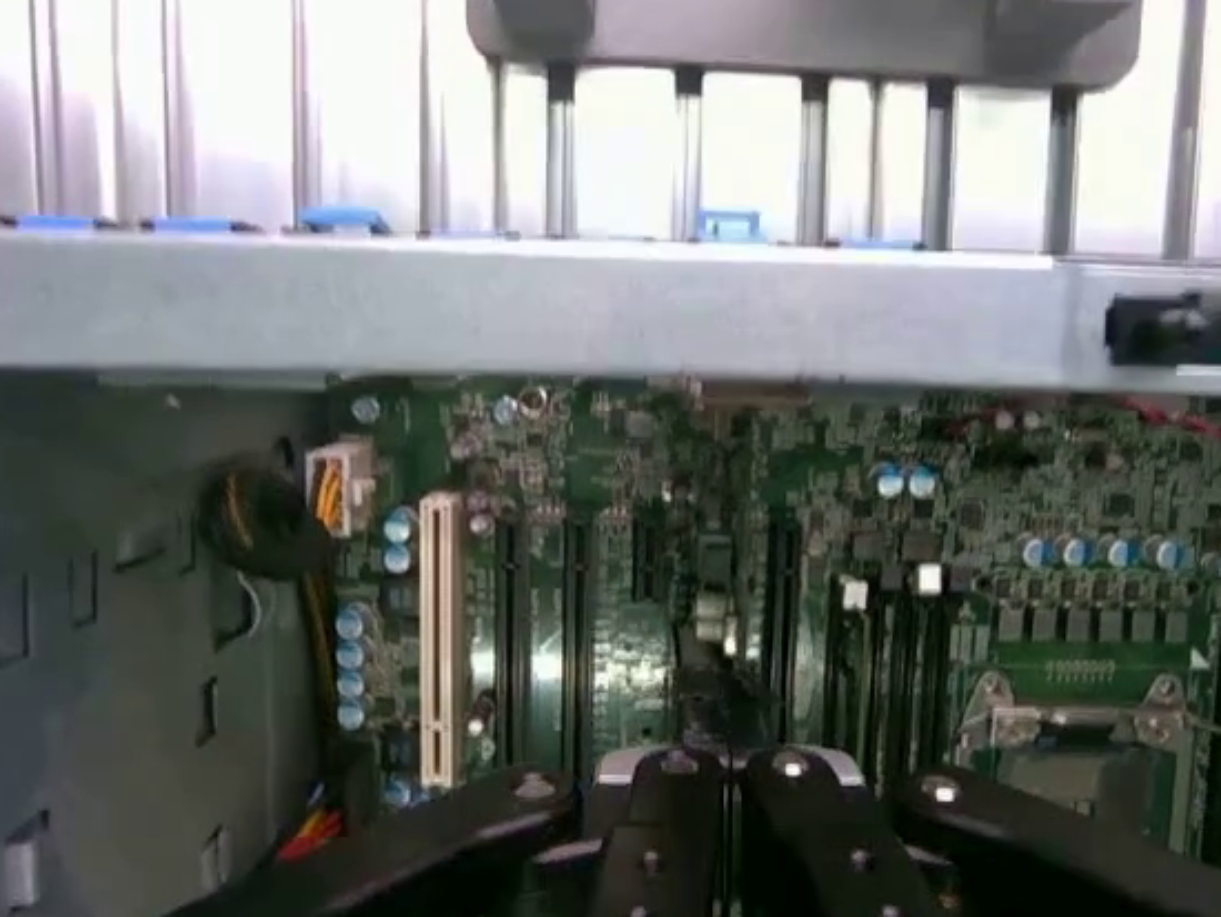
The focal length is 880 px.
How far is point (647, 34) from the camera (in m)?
0.266
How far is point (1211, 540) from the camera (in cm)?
26.9
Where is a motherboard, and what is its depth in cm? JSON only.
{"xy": [982, 582], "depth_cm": 26.9}
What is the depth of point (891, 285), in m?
0.110
